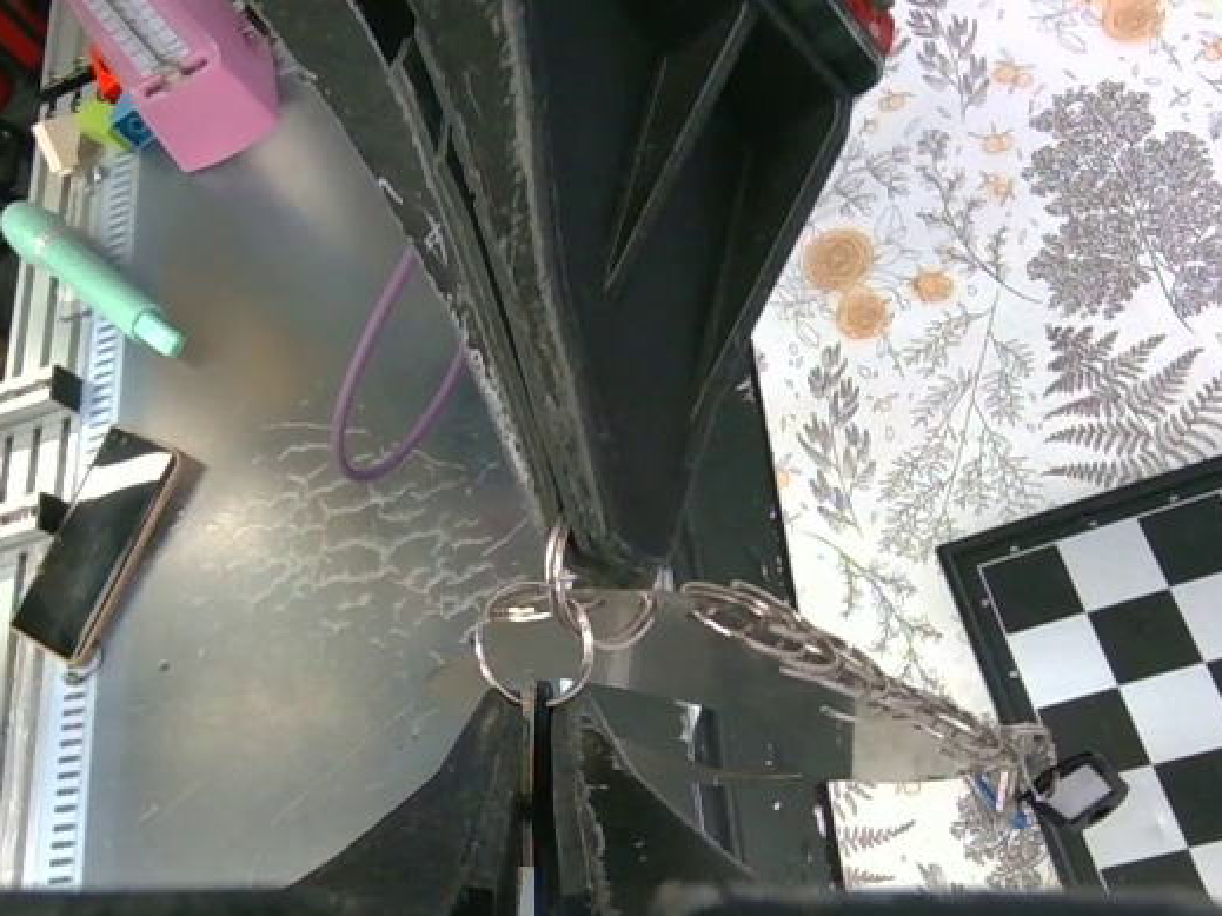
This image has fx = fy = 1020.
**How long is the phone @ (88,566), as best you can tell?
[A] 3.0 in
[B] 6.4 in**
B

